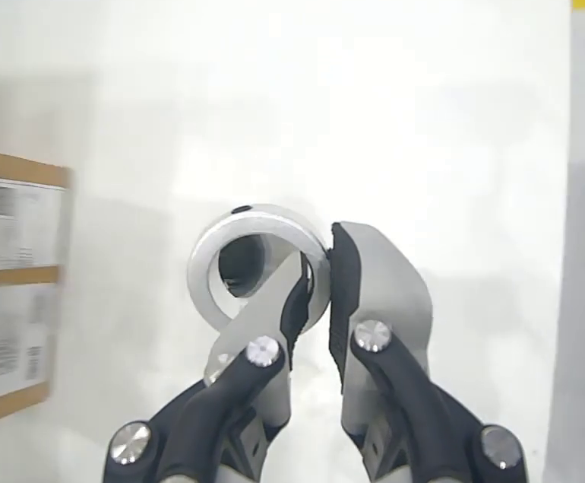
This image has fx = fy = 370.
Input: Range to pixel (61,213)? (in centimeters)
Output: 35.2
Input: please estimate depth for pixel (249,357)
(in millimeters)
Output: 84
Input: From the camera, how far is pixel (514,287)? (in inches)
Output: 8.8
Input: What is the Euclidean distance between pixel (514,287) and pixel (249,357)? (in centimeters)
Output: 20.9
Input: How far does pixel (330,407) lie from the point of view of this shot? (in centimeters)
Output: 26.9
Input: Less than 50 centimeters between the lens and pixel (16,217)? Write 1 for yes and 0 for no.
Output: 1
